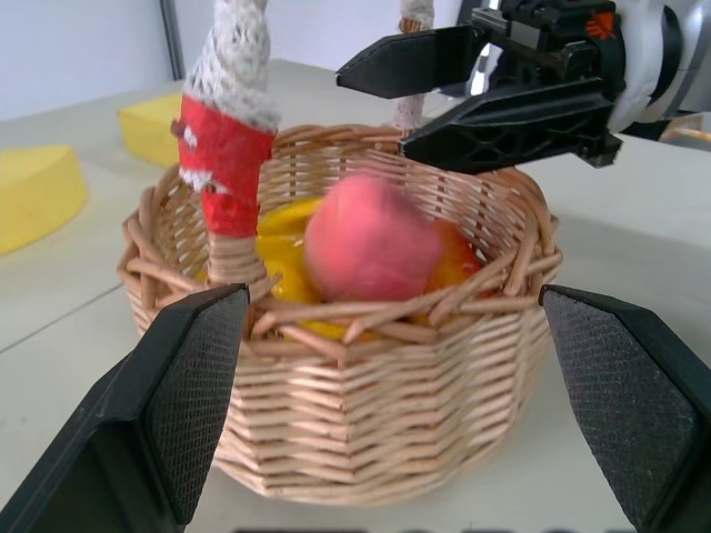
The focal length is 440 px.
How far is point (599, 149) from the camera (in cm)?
15.7
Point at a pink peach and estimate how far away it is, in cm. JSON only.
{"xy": [369, 239], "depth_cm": 20.5}
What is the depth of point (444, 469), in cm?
18.9
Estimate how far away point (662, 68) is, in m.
0.16
